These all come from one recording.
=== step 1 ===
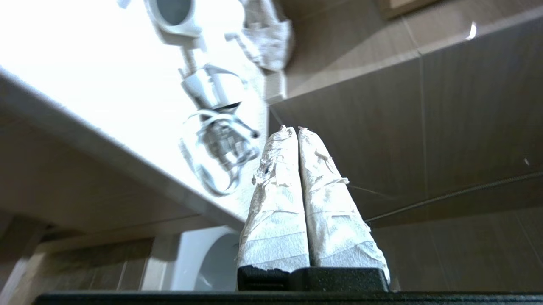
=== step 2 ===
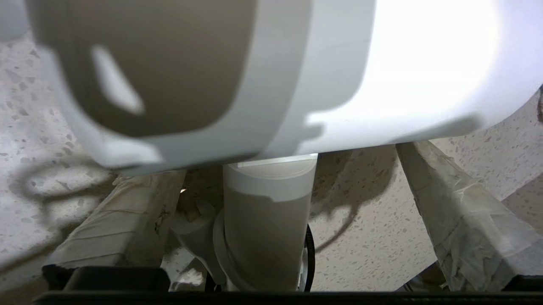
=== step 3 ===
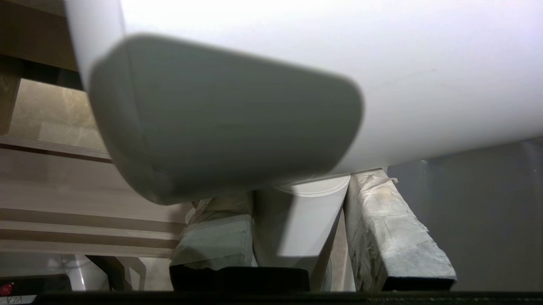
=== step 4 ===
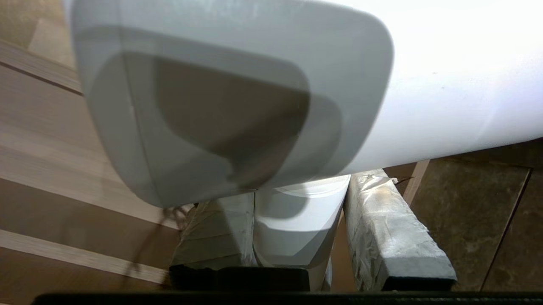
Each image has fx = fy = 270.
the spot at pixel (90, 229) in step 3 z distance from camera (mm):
657
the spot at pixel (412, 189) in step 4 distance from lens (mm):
376
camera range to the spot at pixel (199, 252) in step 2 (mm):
124
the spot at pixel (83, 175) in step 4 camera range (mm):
378
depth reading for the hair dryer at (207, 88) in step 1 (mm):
372
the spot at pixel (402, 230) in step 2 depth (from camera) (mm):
221
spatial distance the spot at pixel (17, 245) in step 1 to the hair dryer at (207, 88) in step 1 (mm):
510
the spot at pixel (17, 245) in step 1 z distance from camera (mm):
526
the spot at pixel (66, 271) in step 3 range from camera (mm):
705
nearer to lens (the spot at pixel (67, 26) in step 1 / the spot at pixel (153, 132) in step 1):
spot at pixel (67, 26) in step 1
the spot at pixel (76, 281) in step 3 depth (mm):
710
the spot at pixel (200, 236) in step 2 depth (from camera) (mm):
122
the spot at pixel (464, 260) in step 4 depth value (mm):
378
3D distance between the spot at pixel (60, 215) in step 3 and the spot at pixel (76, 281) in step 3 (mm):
183
